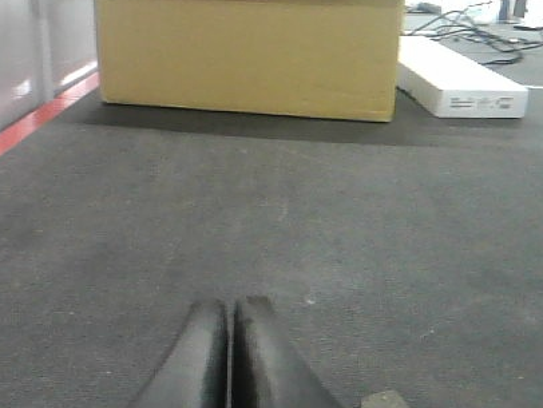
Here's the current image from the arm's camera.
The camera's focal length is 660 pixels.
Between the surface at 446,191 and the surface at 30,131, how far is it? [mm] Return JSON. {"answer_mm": 545}
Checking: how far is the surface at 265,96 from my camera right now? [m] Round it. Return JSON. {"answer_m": 0.99}
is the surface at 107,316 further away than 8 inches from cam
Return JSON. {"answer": true}
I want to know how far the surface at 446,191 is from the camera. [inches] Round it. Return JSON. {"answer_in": 29}
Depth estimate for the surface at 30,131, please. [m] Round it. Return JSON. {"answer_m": 0.88}
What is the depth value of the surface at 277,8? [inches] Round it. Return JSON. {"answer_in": 37}
